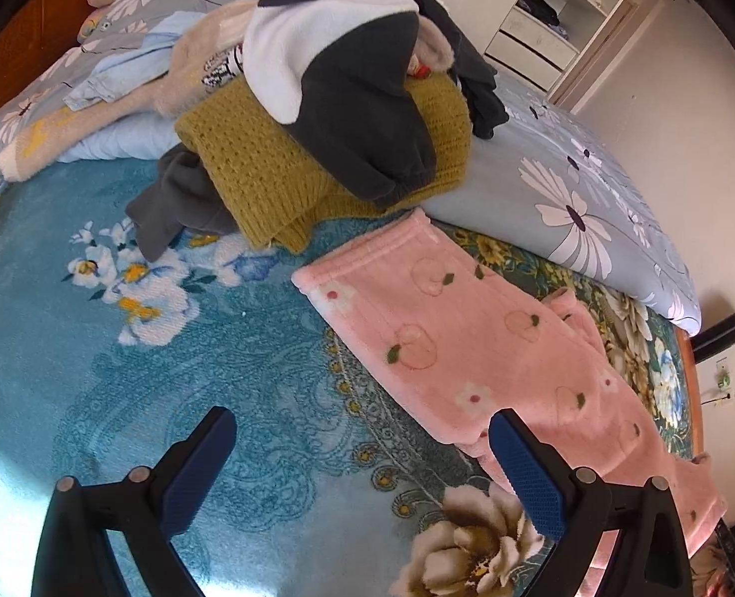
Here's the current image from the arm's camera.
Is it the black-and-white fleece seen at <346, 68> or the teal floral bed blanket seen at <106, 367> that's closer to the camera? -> The teal floral bed blanket.
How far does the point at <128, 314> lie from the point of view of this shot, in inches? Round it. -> Roughly 8in.
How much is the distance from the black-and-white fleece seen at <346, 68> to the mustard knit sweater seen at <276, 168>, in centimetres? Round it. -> Roughly 11cm.
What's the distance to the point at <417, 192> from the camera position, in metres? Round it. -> Roughly 0.30m.
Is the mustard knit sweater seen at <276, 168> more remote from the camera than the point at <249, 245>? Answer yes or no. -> No.
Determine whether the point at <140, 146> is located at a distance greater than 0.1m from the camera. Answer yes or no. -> Yes.
